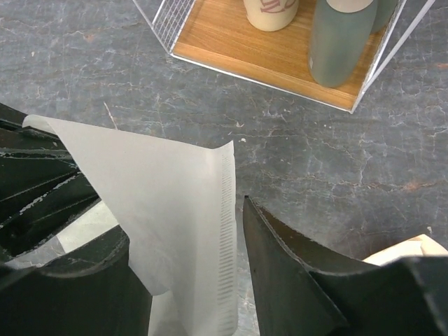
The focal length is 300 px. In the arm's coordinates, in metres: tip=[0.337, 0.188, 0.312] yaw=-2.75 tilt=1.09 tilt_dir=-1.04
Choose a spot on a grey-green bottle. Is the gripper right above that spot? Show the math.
Grey-green bottle: pixel (344, 17)
Spot straight below the gripper: (256, 219)
Error right in the image ≈ 0.107 m
Error up in the image ≈ 0.192 m
Image right, in the arm's axes = (cos(yaw), sin(yaw)) = (cos(-2.75), sin(-2.75)) = (-0.924, -0.382)
Image up, in the arm's axes = (-sin(yaw), cos(yaw)) = (0.382, -0.924)
Move = error right · image right + error up · image up = 0.107 · (-0.924, -0.382) + 0.192 · (0.382, -0.924) = (-0.026, -0.218) m
Goal = tip + move = (0.337, 0.188) + (-0.026, -0.218) = (0.311, -0.030) m
Distance to move = √((-0.026)² + (-0.218)²) = 0.220 m
Lined up (within 0.02 m)? 0.220 ≥ 0.02, so no
